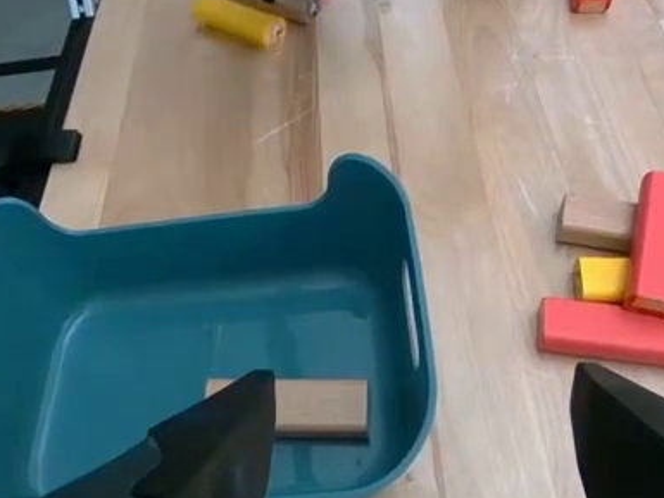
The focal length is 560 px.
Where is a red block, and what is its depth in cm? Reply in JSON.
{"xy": [587, 328], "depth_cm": 25.6}
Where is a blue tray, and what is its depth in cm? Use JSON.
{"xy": [119, 314], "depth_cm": 30.1}
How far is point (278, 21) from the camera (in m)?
0.408
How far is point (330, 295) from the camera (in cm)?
29.4
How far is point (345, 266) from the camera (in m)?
0.291
